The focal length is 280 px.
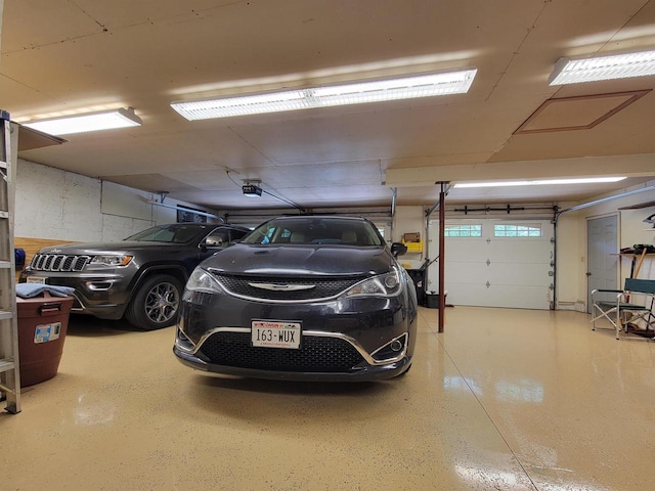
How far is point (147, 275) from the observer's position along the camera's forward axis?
11.0 ft

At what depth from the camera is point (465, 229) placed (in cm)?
712

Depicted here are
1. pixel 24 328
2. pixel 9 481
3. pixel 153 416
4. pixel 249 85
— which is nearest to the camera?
pixel 9 481

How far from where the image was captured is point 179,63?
2.12m

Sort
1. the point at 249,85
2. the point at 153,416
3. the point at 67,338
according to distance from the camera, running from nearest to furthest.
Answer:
the point at 153,416 → the point at 249,85 → the point at 67,338

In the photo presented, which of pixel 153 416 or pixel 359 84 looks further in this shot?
pixel 359 84

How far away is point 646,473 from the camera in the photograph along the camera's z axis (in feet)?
4.12

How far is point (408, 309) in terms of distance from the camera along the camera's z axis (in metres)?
1.72

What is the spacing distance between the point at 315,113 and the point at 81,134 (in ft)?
9.82

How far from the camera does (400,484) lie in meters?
1.14

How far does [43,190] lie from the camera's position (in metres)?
4.70

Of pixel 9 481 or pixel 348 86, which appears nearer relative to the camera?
pixel 9 481

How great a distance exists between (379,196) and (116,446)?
6127 millimetres

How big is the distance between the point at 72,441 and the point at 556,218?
866 centimetres

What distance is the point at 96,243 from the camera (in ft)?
10.8

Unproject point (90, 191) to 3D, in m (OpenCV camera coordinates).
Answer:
(-4.53, -1.03, 5.40)

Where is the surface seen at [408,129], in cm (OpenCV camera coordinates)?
(90, -128, 312)

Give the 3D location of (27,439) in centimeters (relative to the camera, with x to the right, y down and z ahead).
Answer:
(-145, 94, 137)

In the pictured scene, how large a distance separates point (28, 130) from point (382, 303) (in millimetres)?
2272

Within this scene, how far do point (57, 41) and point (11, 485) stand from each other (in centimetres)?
252

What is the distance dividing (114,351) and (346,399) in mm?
2294

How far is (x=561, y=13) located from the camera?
1.61 meters

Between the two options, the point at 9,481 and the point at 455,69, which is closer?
the point at 9,481
